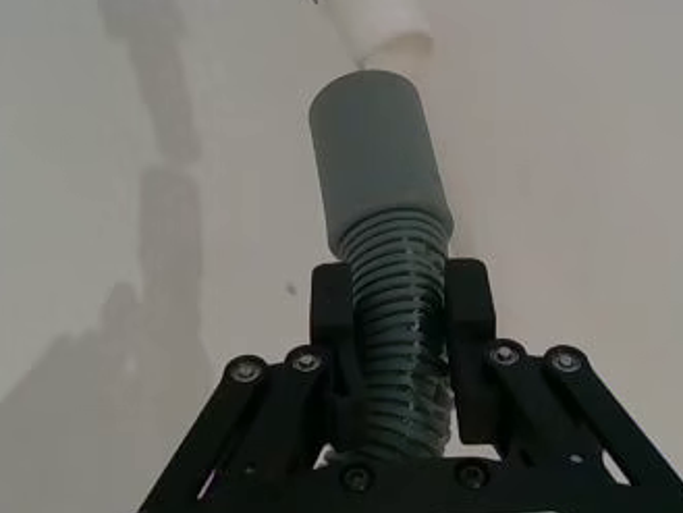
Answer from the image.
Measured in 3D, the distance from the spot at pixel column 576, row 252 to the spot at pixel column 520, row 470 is 33.5 cm.
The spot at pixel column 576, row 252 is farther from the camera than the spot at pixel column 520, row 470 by 31.7 cm.
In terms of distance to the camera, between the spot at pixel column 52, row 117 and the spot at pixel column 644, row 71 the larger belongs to the spot at pixel column 644, row 71.
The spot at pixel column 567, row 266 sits 44.2 cm from the camera.
